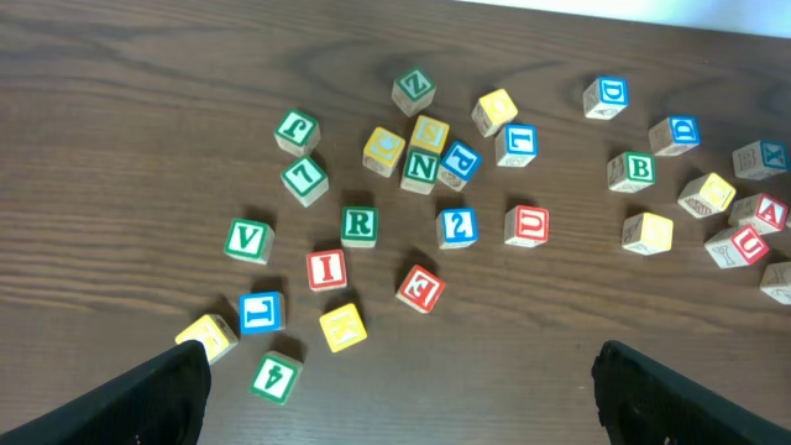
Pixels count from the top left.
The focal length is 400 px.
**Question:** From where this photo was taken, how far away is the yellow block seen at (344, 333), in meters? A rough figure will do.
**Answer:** ~0.32 m.

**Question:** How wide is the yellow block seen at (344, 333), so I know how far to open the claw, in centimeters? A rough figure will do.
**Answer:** ~3 cm.

